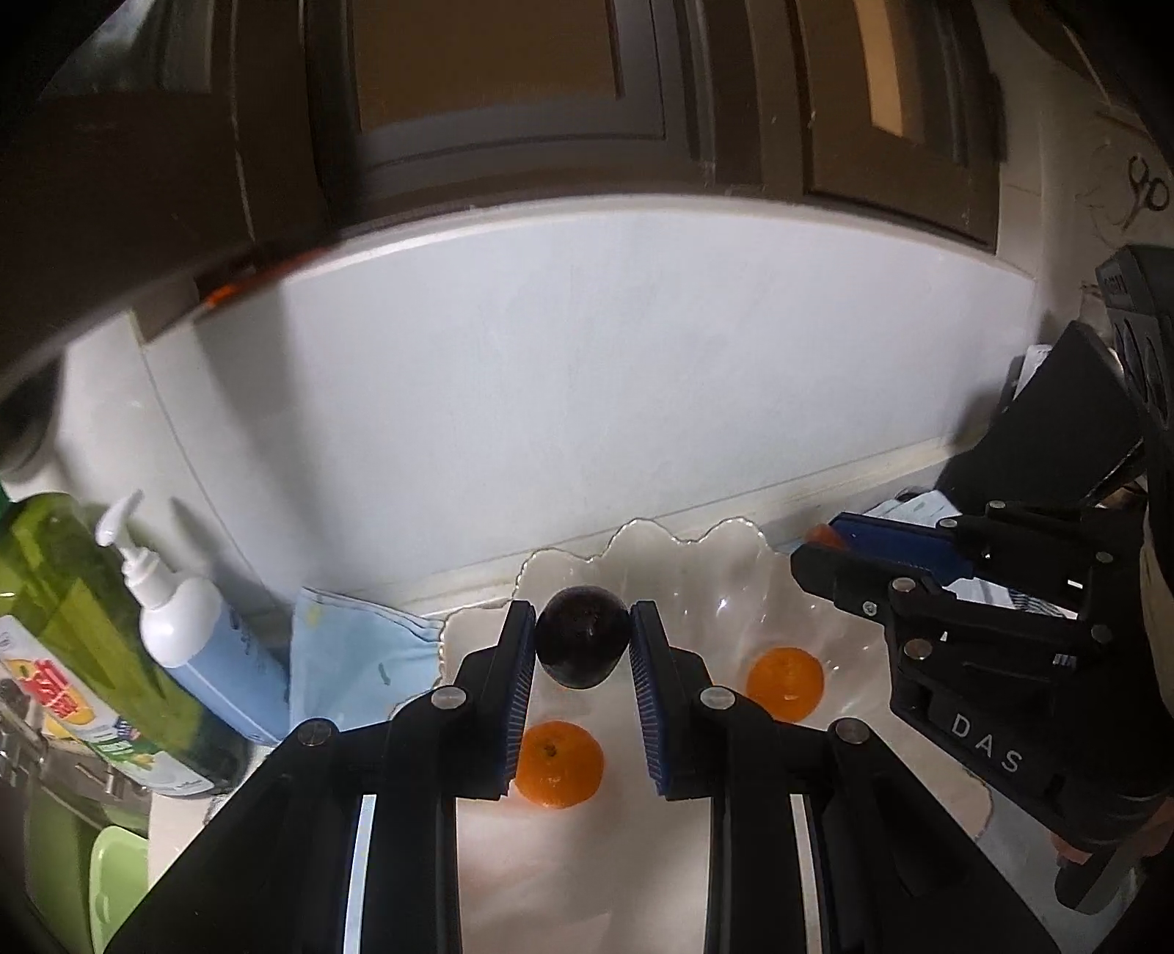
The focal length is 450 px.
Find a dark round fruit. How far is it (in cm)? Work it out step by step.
Pixel: (585, 624)
Edges: (553, 678), (608, 592)
Size in the image = √((608 − 553)² + (678 − 592)²) = 102 px
Real size ≈ 2.7 cm
Depth = focal length × real size ÷ size in the image = 450 × 2.7 ÷ 102 = 11.9 cm
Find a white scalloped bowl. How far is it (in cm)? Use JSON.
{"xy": [605, 875], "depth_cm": 16.4}
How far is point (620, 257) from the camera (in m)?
0.184
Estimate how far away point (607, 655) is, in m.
0.112
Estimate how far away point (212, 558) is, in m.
0.207
